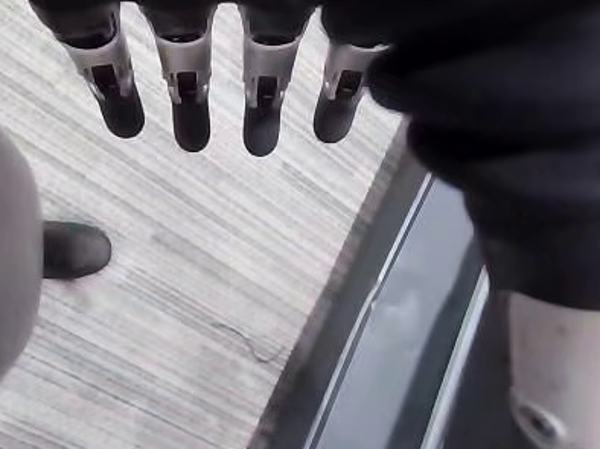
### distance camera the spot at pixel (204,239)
Its depth is about 0.594 m.

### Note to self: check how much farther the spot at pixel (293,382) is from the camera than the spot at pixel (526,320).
Looks like 0.543 m.

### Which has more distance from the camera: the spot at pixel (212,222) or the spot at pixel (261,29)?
That would be the spot at pixel (212,222).

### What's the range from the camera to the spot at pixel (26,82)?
That's 0.511 m.

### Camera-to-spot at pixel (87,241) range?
Somewhere near 0.496 m.

